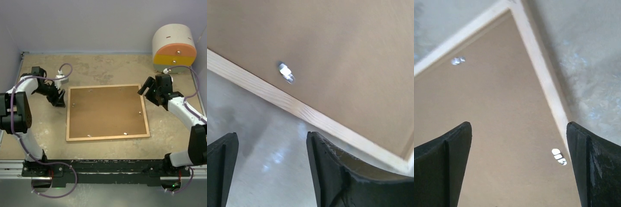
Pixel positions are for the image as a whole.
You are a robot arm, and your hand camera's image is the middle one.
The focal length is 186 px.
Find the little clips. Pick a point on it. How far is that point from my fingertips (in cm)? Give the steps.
Where the fingertips would meet: pixel (273, 136), depth ≈ 14.8 cm
Little clips: pixel (285, 73), depth ≈ 18.5 cm
Forward = object depth − fingertip depth = 18.5 − 14.8 = 3.7 cm
Right of the fingertips ≈ 1.0 cm
Down from the fingertips ≈ -5.7 cm
Distance = √(forward² + right² + down²) = √(3.7² + 1.0² + (-5.7)²) = 6.9 cm
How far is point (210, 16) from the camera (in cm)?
15.8
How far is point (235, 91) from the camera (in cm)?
17.6
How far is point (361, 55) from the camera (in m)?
0.205
